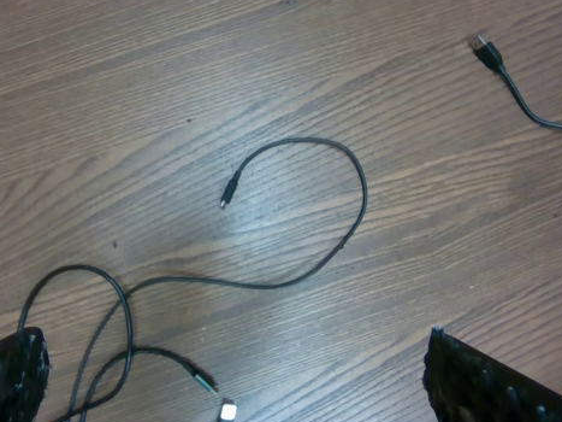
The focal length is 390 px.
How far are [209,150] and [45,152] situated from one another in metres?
0.17

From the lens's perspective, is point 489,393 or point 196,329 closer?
point 489,393

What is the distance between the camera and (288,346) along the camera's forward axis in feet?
1.33

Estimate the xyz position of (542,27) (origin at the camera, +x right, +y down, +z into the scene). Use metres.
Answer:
(0.292, -0.207, 0.469)

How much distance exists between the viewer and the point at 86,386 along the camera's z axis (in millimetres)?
370

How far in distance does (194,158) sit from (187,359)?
8.08 inches

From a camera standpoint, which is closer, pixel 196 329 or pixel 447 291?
pixel 196 329

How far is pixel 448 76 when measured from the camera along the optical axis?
1.472 feet

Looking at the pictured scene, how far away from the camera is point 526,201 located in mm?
454

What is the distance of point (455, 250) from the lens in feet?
1.44

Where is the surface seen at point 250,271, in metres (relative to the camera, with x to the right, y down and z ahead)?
(-0.032, 0.063, 0.403)

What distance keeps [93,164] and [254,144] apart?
16.7cm

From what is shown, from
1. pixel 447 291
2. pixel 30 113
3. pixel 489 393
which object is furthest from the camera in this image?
pixel 447 291

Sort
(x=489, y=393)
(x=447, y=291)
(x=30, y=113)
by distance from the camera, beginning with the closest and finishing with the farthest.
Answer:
(x=489, y=393)
(x=30, y=113)
(x=447, y=291)

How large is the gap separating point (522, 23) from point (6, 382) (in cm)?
56.6

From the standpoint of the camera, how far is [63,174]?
378 millimetres

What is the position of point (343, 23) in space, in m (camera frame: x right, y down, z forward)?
(0.067, -0.203, 0.434)

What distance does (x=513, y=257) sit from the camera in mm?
448

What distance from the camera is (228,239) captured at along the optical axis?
0.40 metres

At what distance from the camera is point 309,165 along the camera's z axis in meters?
0.42

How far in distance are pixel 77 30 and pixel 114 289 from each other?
272 mm

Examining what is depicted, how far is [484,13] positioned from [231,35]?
0.28 meters
